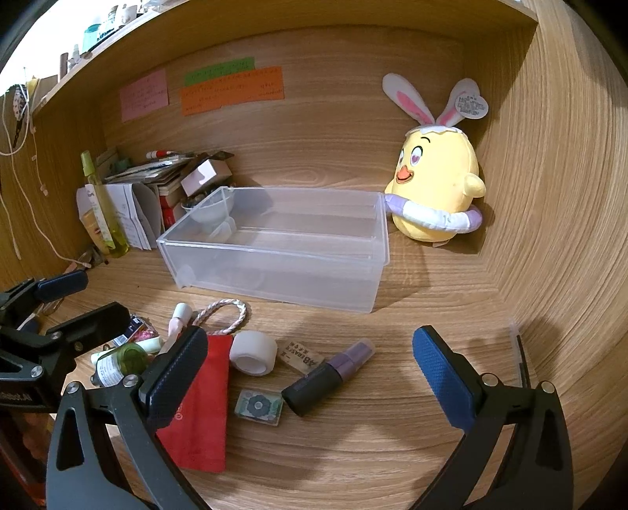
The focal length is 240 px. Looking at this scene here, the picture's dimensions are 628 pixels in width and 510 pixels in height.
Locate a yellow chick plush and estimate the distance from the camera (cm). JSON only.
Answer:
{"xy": [435, 188], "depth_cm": 26.6}

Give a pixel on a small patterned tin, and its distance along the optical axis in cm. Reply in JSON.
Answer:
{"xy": [259, 406], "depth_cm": 16.3}

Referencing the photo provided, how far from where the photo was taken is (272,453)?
0.461ft

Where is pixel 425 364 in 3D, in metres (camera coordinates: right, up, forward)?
(0.052, -0.046, 0.092)

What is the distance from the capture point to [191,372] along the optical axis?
0.281 ft

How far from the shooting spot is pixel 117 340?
0.708 ft

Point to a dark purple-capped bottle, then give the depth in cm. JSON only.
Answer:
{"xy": [329, 376], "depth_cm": 17.2}

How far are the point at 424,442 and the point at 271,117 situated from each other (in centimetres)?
48.9

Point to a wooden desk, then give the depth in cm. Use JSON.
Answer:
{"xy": [353, 451], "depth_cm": 13.9}

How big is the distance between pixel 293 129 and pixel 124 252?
1.315 feet

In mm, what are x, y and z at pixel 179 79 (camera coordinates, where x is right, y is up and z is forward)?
(-250, 353, 321)

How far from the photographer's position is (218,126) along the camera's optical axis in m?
0.39

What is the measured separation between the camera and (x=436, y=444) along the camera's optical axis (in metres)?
0.13

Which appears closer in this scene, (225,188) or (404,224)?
(404,224)

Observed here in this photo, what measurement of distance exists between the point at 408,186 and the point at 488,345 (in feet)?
0.73

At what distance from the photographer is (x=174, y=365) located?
0.245ft

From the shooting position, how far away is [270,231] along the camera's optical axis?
0.39m

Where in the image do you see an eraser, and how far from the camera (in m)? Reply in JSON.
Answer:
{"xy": [304, 359], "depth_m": 0.201}

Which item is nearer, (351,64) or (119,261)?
(351,64)

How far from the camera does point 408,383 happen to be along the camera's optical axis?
0.594ft

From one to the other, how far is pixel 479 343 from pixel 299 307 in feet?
0.67

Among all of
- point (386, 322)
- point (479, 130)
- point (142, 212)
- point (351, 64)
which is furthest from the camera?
point (142, 212)
